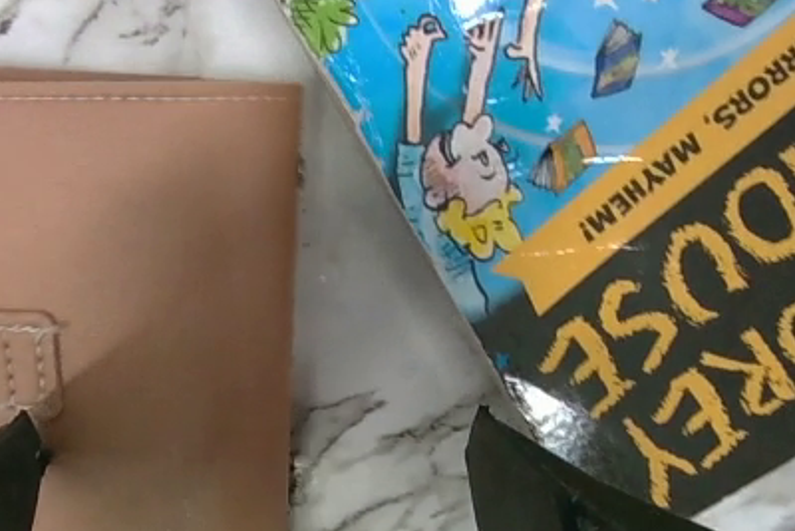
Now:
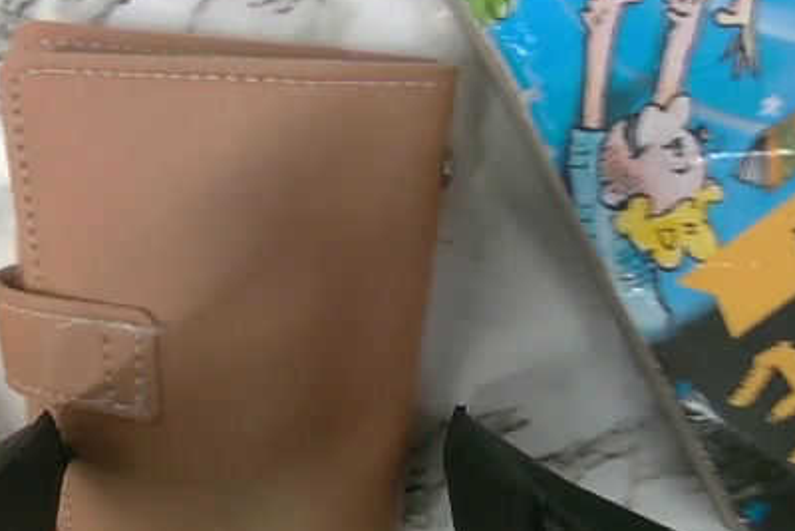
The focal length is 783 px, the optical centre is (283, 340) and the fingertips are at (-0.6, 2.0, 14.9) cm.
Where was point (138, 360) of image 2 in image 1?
[39, 361]
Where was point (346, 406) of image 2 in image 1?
[236, 393]
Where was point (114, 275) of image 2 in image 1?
[12, 283]
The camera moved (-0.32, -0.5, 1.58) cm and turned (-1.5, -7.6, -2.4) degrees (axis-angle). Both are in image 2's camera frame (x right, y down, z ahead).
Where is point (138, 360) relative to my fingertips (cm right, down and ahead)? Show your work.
In image 1: (39, 361)
Lens distortion: small
Corrected for the turn = (39, 361) rotated by (1.5, 7.6, 2.4) degrees = (149, 332)
Parallax in y = 332 - 360 = -28 px
Pixels from centre = 332 - 340 = -8 px
Depth = (focal length · move down - pixels from centre · move ahead) / parallax = (783 · (-0.5) - (-8) · 1.58) / (-28) = (-391.5 - (-12.64)) / (-28) = -378.86 / (-28) = 13.5 cm
Right of the camera = (x - centre x) · depth / focal length = (138 - 283) · 13.5 / 783 = -2.5 cm
Down from the camera = (y - centre y) · depth / focal length = (360 - 340) · 13.5 / 783 = 0.3 cm
From the fingertips = (right, down, depth) - fingertips = (-2.5, 0.3, 13.5) - (-0.6, 2.0, 14.9) = (-1.9, -1.7, -1.4) cm
Is that point where the fingertips would close? no
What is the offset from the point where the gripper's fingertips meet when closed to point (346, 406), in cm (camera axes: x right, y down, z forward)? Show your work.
In image 1: (236, 393)
Lens distortion: small
Corrected for the turn = (236, 393) rotated by (1.5, 7.6, 2.4) degrees = (338, 373)
Parallax in y = 373 - 406 = -33 px
Pixels from centre = 373 - 340 = 33 px
Depth = (focal length · move down - pixels from centre · move ahead) / parallax = (783 · (-0.5) - 33 · 1.58) / (-33) = (-391.5 - 52.14) / (-33) = -443.64 / (-33) = 13.4 cm
Right of the camera = (x - centre x) · depth / focal length = (346 - 283) · 13.4 / 783 = 1.1 cm
Down from the camera = (y - centre y) · depth / focal length = (406 - 340) · 13.4 / 783 = 1.1 cm
From the fingertips = (right, down, depth) - fingertips = (1.1, 1.1, 13.4) - (-0.6, 2.0, 14.9) = (1.7, -0.9, -1.5) cm
Is that point where the fingertips would close? maybe
